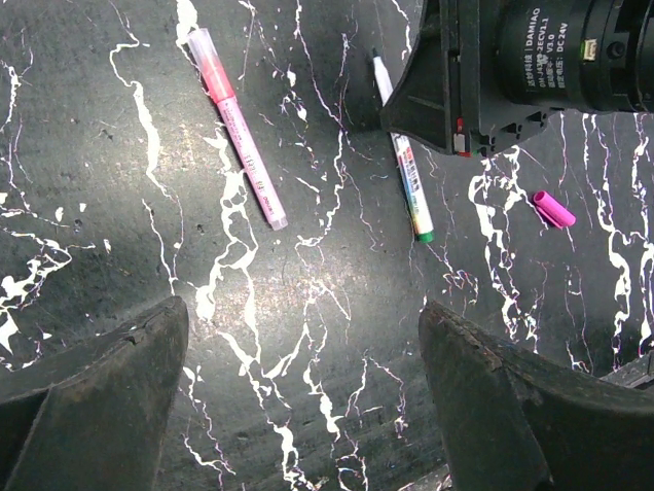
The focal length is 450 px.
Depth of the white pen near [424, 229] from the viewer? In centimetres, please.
31.6
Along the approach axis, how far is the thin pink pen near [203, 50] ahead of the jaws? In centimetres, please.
15.9
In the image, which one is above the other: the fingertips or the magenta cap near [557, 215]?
the magenta cap near [557, 215]
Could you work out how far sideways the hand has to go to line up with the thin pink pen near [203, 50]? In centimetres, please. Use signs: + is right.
-5.6
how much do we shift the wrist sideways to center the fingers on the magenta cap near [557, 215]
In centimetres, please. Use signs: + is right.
20.5
